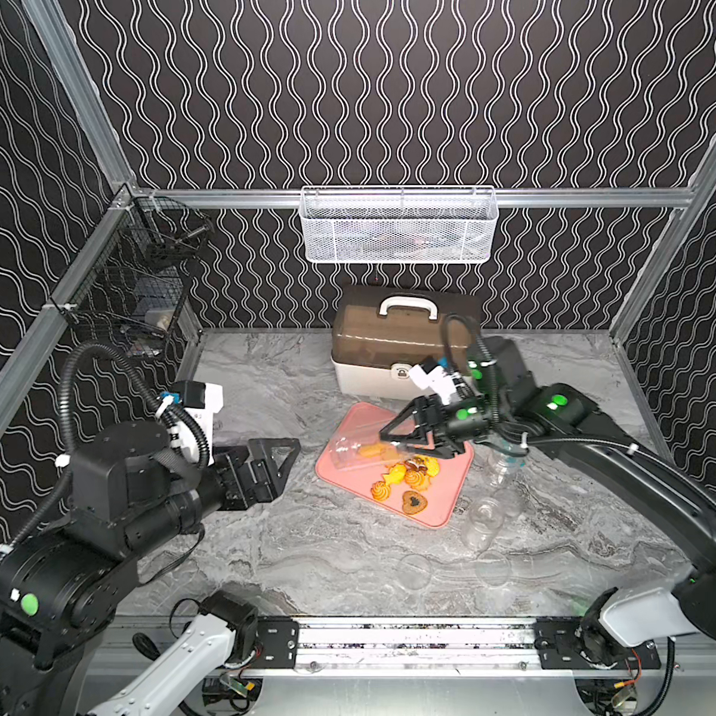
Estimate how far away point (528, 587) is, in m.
0.818
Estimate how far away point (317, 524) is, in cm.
89.0
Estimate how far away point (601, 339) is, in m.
1.224
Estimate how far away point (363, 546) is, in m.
0.864
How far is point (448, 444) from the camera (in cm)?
60.5
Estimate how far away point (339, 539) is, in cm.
87.2
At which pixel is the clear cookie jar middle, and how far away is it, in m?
(485, 518), 0.898 m
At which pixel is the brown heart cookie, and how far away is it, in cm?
(411, 502), 90.9 cm
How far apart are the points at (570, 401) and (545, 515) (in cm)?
46.4
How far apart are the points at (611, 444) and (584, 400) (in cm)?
6.8
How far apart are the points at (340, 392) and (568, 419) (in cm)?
65.9
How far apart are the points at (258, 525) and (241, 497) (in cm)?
47.7
